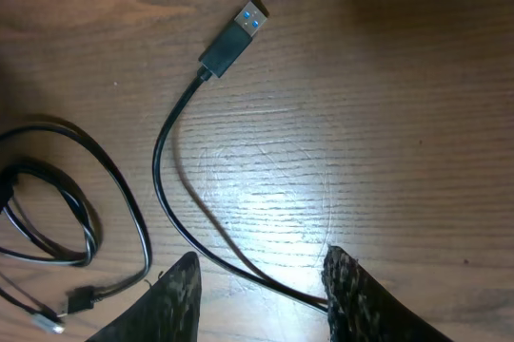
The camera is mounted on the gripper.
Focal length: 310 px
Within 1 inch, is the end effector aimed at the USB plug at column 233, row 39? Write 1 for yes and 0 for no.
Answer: 0
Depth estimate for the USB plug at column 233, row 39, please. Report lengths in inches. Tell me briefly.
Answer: 6.4 inches.
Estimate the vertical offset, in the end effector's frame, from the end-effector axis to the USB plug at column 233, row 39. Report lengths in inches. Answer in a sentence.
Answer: You'd move 2.6 inches up.
